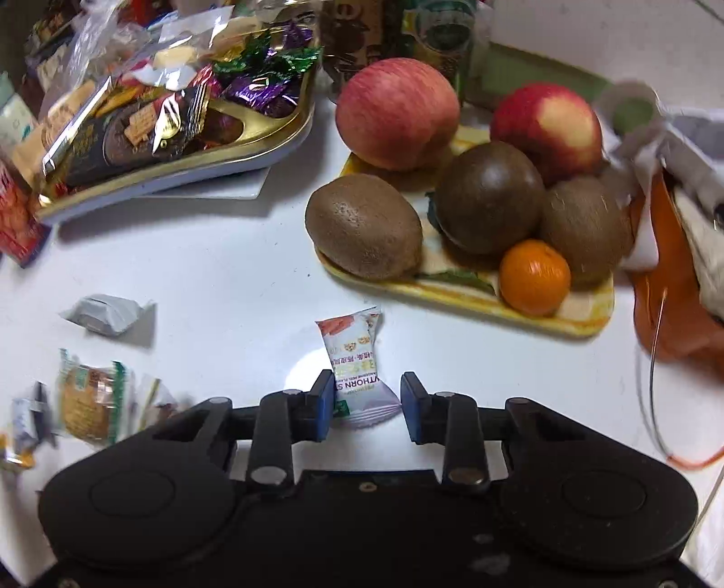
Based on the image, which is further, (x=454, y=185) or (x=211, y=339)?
(x=211, y=339)

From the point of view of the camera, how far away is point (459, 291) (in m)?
0.181

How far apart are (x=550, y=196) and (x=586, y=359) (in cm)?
9.7

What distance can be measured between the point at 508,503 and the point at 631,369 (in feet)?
0.596

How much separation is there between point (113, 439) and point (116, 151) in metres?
0.192

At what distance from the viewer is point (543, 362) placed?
0.169 m

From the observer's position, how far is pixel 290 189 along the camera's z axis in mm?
226

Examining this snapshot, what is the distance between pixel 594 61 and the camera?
6.28 inches

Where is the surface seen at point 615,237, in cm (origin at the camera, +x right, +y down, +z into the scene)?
(13.4, -3.2, 14.7)

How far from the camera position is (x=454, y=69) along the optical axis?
194 millimetres

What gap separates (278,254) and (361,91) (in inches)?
4.35

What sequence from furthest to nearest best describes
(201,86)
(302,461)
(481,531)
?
(201,86), (302,461), (481,531)

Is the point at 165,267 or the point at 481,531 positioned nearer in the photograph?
the point at 481,531

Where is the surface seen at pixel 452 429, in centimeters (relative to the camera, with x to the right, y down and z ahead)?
(2.0, 3.2, 7.6)

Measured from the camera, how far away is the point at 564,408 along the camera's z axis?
157 millimetres

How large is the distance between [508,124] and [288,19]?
0.276 metres

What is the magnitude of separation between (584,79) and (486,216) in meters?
0.160

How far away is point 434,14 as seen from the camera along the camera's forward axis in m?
0.156

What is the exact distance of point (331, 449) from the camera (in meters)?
0.157

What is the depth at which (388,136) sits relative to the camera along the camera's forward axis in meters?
0.173

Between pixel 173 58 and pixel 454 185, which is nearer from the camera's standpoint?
pixel 454 185

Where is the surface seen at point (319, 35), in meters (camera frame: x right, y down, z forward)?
(-0.041, -0.212, 0.212)

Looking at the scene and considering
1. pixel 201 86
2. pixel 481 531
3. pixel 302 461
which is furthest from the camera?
pixel 201 86
